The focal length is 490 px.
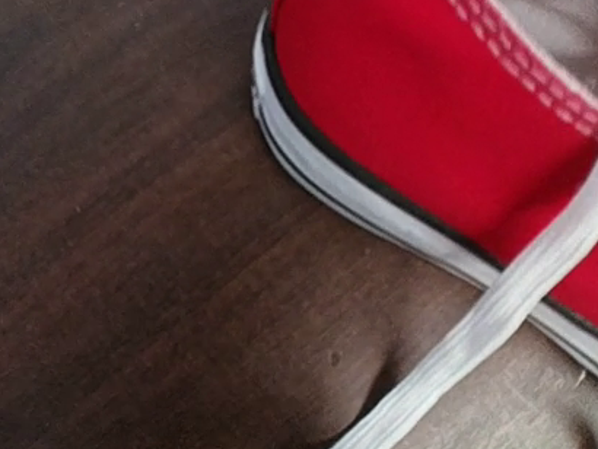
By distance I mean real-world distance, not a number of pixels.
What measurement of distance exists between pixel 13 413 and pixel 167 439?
40 mm

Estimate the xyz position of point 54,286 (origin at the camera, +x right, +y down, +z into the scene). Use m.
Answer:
(-0.059, 0.015, 0.109)

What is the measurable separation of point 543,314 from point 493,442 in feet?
0.130

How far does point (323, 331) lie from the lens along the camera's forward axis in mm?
118

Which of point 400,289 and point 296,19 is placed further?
point 400,289

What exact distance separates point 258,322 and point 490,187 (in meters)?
0.062

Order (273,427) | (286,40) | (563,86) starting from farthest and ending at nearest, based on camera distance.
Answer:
(273,427) > (286,40) > (563,86)

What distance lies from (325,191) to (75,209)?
0.061 meters

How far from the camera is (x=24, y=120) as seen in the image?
114 mm

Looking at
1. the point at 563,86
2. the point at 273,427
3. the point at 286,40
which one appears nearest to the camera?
the point at 563,86

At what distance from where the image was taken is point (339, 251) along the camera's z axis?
12.2cm

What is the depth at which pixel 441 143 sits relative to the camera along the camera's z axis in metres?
0.083

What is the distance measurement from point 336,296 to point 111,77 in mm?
81

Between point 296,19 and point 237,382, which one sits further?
point 237,382

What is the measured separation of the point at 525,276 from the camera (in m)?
0.085

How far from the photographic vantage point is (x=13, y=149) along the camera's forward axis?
11.2 centimetres

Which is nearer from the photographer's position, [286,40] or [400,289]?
[286,40]

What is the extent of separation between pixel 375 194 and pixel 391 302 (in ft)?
0.114

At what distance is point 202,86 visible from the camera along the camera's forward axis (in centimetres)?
12.3

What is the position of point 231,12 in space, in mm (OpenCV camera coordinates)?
(-18, -59, 128)

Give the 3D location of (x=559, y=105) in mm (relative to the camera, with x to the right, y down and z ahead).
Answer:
(41, -19, 69)

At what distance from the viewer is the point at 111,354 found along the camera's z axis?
108 mm

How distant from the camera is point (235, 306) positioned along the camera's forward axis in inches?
4.53
